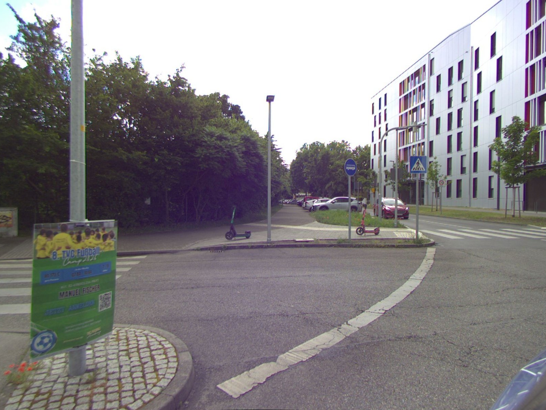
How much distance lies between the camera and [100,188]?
52.1 ft

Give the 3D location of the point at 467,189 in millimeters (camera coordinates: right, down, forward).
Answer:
(23169, -1793, 41430)

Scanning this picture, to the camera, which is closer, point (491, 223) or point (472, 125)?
point (491, 223)

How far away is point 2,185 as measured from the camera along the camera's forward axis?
13.4 meters

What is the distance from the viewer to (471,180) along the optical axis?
40.6 meters

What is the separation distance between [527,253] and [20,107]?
664 inches

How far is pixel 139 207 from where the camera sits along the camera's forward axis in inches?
740

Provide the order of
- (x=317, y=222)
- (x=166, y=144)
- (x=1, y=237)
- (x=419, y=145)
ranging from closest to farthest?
(x=1, y=237)
(x=166, y=144)
(x=317, y=222)
(x=419, y=145)

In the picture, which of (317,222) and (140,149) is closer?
(140,149)

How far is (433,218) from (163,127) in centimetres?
1939

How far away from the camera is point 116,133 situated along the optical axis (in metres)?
15.5

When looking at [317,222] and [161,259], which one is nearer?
[161,259]

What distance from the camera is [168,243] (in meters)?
12.2

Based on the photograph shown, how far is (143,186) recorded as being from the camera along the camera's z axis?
54.2 feet

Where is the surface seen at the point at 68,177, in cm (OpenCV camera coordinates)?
(-947, -122, 1528)

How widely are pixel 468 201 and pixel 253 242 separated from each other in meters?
37.5

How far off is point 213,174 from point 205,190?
2095 mm

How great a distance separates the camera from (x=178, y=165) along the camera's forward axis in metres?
16.0

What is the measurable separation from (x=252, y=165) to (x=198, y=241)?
9.46 meters

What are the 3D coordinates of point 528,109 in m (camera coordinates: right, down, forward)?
(21.90, -7.89, 29.93)

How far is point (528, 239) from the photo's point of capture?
12090 mm

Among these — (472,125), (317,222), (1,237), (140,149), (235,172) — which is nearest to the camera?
(1,237)

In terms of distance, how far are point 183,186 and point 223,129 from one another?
3.97 m
